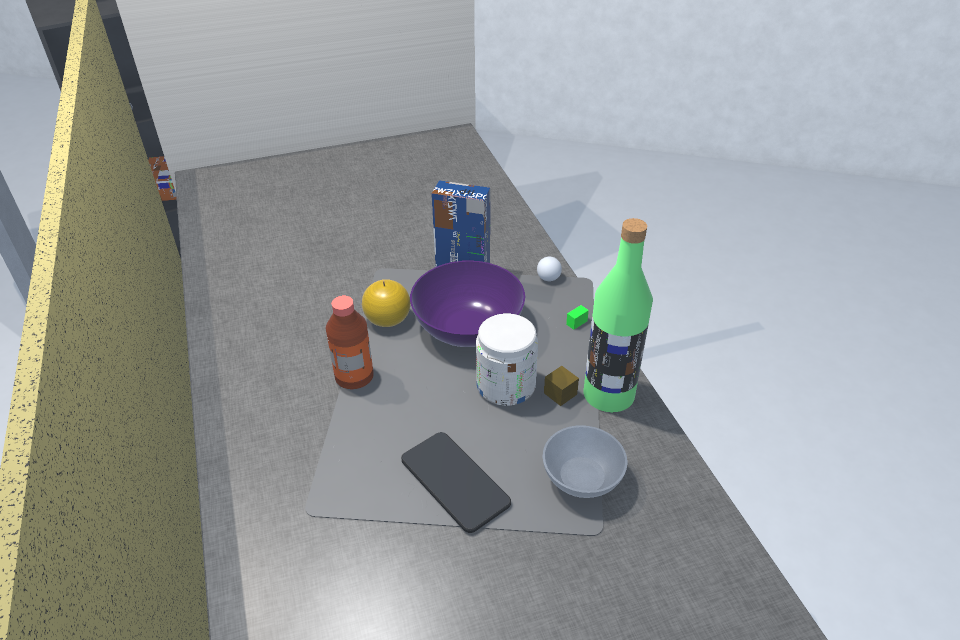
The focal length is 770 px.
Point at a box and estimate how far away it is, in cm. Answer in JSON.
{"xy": [461, 222], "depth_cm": 124.5}
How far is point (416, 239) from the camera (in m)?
1.444
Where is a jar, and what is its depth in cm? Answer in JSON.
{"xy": [506, 359], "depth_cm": 106.6}
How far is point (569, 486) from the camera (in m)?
1.017
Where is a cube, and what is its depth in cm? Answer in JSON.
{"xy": [561, 385], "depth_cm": 111.2}
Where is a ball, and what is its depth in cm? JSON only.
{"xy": [549, 269], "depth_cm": 131.6}
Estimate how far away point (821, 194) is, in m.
3.227
